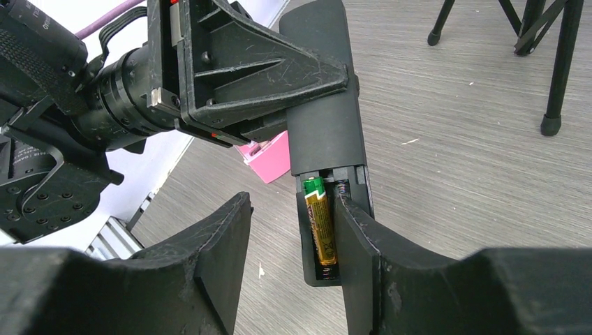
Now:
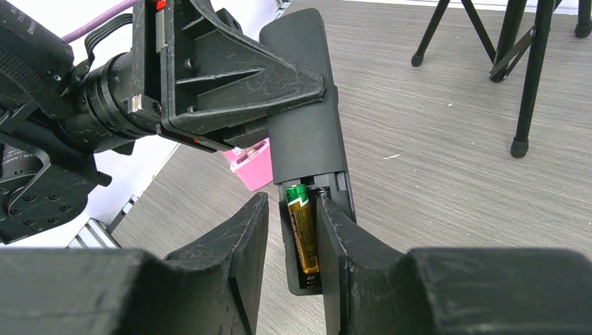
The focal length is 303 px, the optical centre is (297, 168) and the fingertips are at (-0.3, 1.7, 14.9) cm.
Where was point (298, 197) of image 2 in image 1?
[315, 189]
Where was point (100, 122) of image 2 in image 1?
[114, 119]
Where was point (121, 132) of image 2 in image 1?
[135, 129]
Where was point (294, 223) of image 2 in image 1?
[311, 216]
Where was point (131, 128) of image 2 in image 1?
[146, 124]
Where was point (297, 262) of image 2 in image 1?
[313, 254]
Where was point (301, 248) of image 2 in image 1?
[318, 241]
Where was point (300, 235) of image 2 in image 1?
[317, 227]
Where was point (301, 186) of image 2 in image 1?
[318, 179]
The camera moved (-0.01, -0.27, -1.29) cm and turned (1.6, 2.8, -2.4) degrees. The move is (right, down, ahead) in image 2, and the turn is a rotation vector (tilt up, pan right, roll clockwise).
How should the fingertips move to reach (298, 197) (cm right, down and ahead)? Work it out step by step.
Match in image 1: (315, 189)
Lens distortion: small
Without the rotation = (315, 189) rotated by (-1.6, -2.8, 2.4) degrees = (299, 198)
Disparity in x = 299 − 298 = 1 px, too small to triangulate
Depth by eye ≈ 14.9 cm
Right of the camera = (x − centre x) × depth ÷ focal length = (298 − 297) × 14.9 ÷ 303 = 0.0 cm
Down from the camera = (y − centre y) × depth ÷ focal length = (197 − 168) × 14.9 ÷ 303 = 1.4 cm
Offset = (right, down, depth) − fingertips = (0.0, 1.4, 14.9) − (-0.3, 1.7, 14.9) = (0.3, -0.3, 0.0) cm
Would closing now pinch that exact spot? yes
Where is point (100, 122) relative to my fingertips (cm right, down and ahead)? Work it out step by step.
Match in image 1: (114, 119)
Lens distortion: small
Without the rotation = (114, 119) rotated by (-1.6, -2.8, 2.4) degrees = (96, 118)
Disparity in x = 96 − 100 = -4 px, too small to triangulate
Depth by eye ≈ 20.7 cm
Right of the camera ≈ -13.7 cm
Down from the camera ≈ -3.2 cm
Offset = (right, down, depth) − fingertips = (-13.7, -3.2, 20.7) − (-0.3, 1.7, 14.9) = (-13.4, -4.9, 5.8) cm
Would closing now pinch that exact spot? no
